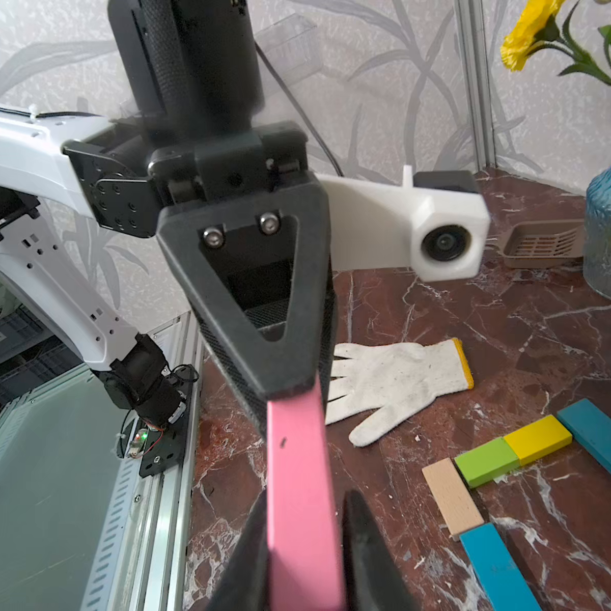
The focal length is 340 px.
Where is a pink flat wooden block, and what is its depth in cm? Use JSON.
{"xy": [299, 460], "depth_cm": 8.2}
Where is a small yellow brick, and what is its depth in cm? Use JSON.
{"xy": [537, 439], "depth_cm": 31.6}
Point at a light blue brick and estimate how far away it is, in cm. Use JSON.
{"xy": [496, 572], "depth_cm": 26.0}
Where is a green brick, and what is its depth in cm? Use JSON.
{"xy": [486, 460], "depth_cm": 32.1}
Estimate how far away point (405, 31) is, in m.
0.66
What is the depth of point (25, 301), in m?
0.40
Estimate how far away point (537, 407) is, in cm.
34.9
